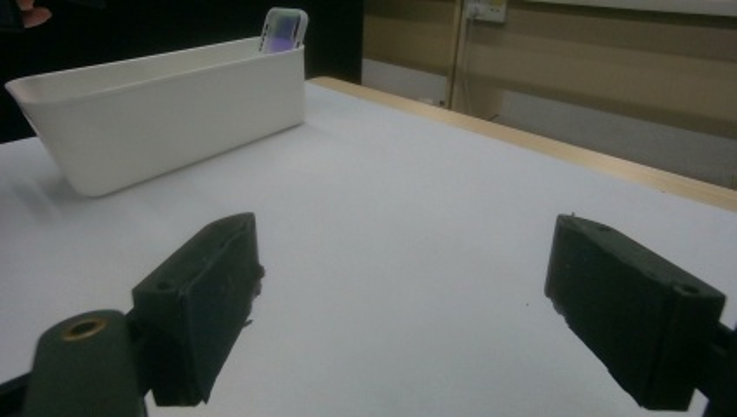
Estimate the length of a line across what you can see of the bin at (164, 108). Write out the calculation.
Physical size ≈ 26.1 cm
Edge pixels: (43, 141), (302, 69)
Apparent size = √((302 - 43)² + (141 - 69)²) = 269 px
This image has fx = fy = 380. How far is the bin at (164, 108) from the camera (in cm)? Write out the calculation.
Distance = focal length · physical size / apparent size = 380 · 26.1 / 269 = 36.9 cm
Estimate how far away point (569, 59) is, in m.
1.341
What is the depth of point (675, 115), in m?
1.238
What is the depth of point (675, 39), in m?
1.144
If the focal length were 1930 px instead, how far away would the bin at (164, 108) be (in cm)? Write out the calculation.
Distance = focal length · physical size / apparent size = 1930 · 26.1 / 269 = 187.3 cm
